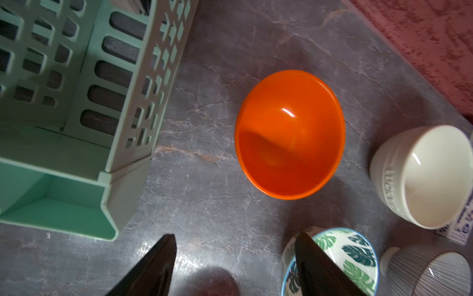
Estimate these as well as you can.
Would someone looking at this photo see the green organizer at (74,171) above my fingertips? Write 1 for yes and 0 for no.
1

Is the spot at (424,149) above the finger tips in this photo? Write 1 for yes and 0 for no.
1

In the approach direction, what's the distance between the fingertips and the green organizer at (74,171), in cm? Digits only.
1.8

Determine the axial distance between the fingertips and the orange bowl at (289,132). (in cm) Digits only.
12.1

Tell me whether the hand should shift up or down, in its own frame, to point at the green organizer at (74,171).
up

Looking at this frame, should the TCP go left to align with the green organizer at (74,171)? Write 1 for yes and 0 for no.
1

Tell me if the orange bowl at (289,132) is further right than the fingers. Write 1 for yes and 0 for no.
1

